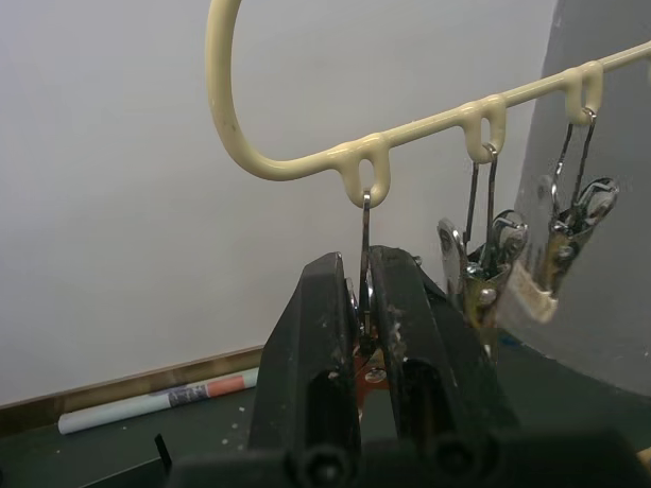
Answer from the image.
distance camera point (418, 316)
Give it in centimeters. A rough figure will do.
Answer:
7 cm.
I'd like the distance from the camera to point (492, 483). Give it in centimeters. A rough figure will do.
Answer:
5 cm.
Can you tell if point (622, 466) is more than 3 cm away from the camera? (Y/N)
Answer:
Y.
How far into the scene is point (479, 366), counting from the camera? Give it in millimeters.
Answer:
66 mm.
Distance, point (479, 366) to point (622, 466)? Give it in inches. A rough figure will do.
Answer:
1 in.
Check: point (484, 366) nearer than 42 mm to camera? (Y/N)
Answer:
N.
